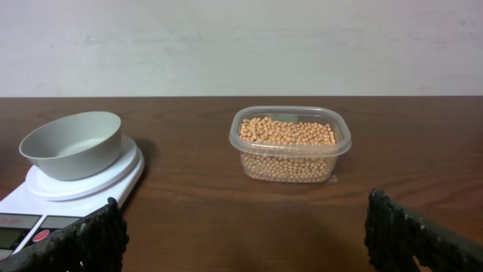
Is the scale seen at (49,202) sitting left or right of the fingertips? left
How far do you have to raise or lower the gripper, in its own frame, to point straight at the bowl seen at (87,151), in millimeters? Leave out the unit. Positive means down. 68
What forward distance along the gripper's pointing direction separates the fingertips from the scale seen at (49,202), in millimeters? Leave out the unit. 167
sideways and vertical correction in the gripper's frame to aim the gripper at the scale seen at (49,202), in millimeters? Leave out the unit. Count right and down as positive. -239, 133
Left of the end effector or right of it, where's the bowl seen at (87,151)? left
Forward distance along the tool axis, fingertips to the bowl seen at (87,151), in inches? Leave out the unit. 7.2
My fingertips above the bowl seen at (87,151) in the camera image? no
